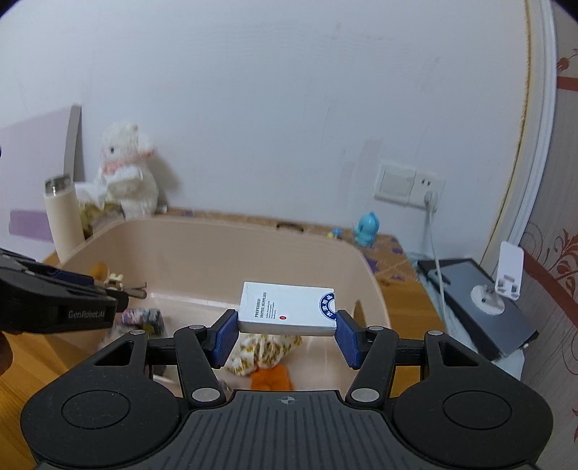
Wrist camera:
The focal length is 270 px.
Guess how far the surface at (60,185) is from the lens. Answer: ~0.32 m
Which has the larger distance to the camera, the surface at (186,174) or the white box at (288,308)? Answer: the surface at (186,174)
depth of the surface at (211,295) Answer: ~0.34 m
